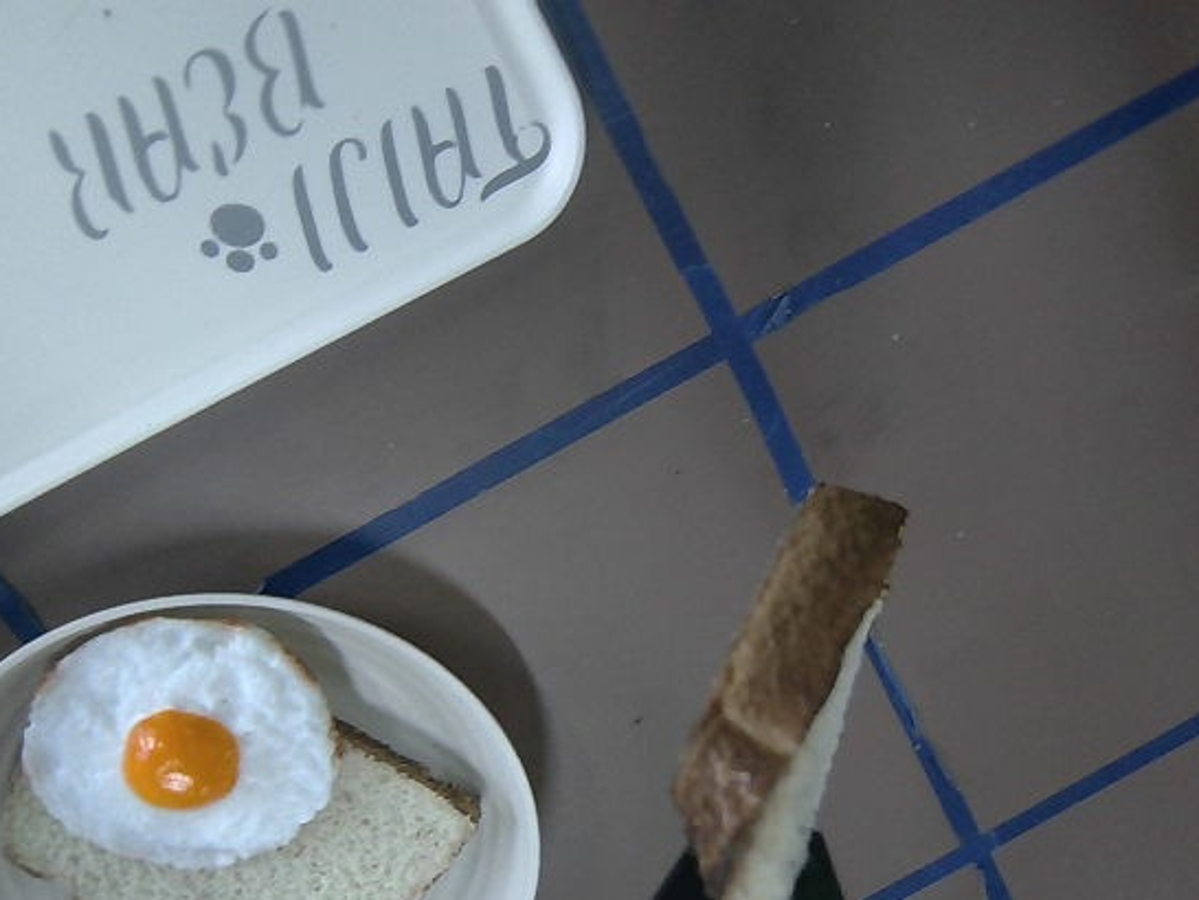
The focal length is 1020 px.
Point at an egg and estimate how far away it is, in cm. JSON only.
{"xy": [181, 734], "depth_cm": 31.2}
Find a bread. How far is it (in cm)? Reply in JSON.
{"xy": [756, 762], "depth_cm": 14.4}
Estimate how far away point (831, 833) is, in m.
0.406
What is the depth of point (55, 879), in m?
0.335
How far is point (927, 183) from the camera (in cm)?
33.2
